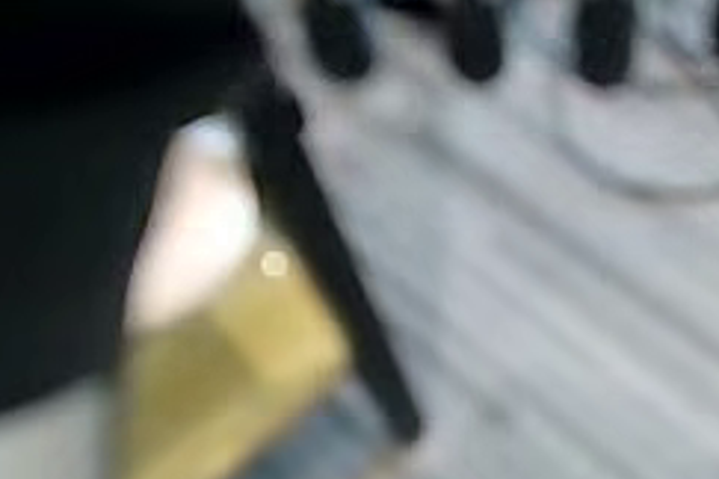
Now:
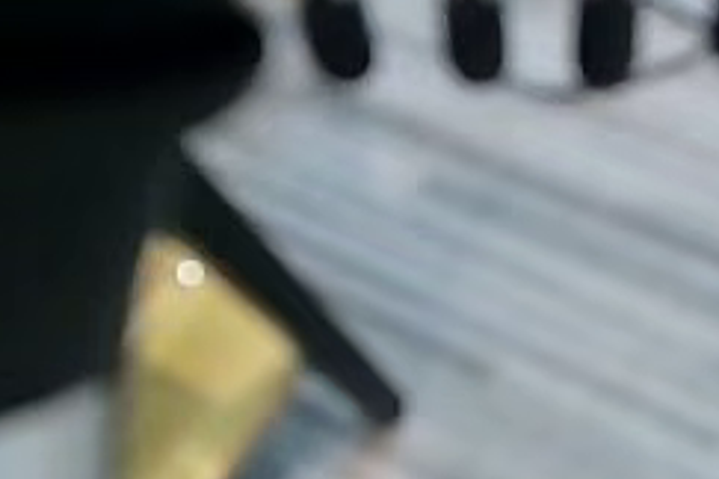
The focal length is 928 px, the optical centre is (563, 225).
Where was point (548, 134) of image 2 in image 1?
[613, 222]
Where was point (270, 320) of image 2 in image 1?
[332, 321]
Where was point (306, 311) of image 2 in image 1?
[364, 322]
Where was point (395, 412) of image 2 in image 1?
[414, 433]
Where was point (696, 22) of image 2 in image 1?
out of view
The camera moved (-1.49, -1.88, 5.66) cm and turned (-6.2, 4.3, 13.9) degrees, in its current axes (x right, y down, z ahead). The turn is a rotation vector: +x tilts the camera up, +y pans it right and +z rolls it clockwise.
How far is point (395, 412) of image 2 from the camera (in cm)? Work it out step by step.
Match in image 1: (414, 433)
Lens distortion: small
Without the rotation = (414, 433) rotated by (6.2, -4.3, -13.9) degrees = (388, 370)
Disparity in y = 370 - 412 = -42 px
Pixels from centre = 370 - 225 = 145 px
Depth = (focal length * move down - pixels from centre * move ahead) / disparity = (928 * (-1.88) - 145 * 5.66) / (-42) = (-1744.64 - 820.7) / (-42) = -2565.34 / (-42) = 61.1 cm
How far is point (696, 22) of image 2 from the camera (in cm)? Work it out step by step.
Match in image 1: out of view, so can't triangulate
Depth by eye ~ 76.4 cm
